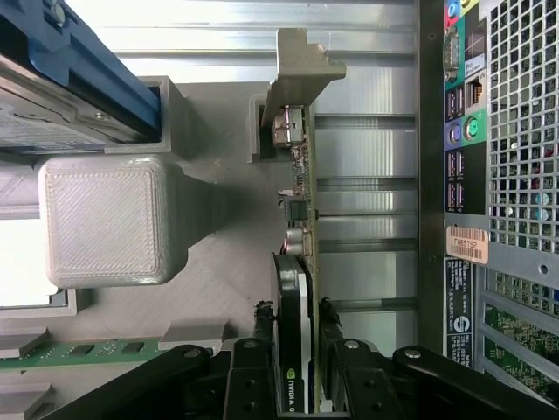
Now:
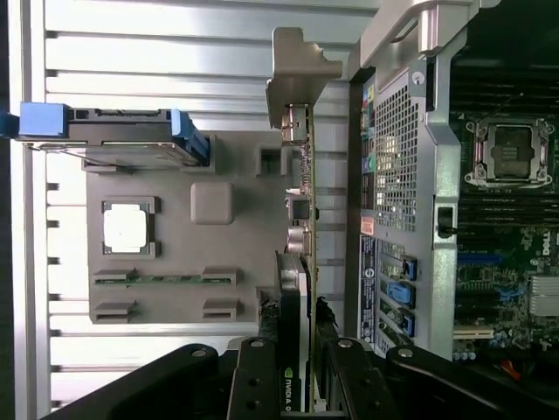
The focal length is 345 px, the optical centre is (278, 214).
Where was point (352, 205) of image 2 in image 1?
[428, 206]
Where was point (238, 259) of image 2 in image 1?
[226, 303]
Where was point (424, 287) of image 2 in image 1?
out of view
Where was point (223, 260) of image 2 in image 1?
[202, 309]
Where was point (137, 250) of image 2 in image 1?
[45, 301]
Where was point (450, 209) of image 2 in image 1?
out of view
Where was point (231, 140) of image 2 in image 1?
[206, 97]
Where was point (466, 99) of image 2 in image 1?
out of view
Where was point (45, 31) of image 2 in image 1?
out of view
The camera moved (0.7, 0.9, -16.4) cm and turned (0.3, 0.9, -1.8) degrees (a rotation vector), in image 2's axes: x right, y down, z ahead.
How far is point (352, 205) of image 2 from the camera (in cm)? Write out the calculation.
Same point in image 1: (428, 206)
Lens distortion: small
Corrected for the turn = (428, 206) rotated by (-0.3, -0.9, 1.8) degrees = (422, 212)
Shift in x = 422 - 352 = 70 px
Pixels from centre = 422 - 278 = 144 px
Depth = (focal length · move right - pixels from centre · move ahead) / shift = (345 · 0.7 - 144 · (-16.4)) / 70 = (241.5 - (-2361.6)) / 70 = 2603.1 / 70 = 37.2 cm
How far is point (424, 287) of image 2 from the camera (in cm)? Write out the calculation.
Same point in image 1: out of view, so can't triangulate
Estimated depth ≈ 23.2 cm
